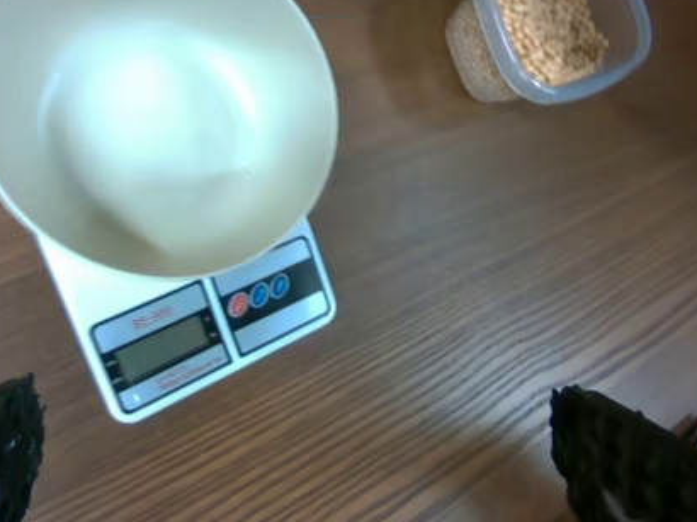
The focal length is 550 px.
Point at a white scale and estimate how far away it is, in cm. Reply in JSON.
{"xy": [170, 334], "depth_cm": 31.8}
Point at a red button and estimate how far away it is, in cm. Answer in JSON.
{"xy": [238, 301], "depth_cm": 33.6}
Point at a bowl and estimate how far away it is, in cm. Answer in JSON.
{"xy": [148, 87], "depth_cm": 31.0}
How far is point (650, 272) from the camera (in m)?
0.510
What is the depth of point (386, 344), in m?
0.394
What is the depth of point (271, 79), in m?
0.310
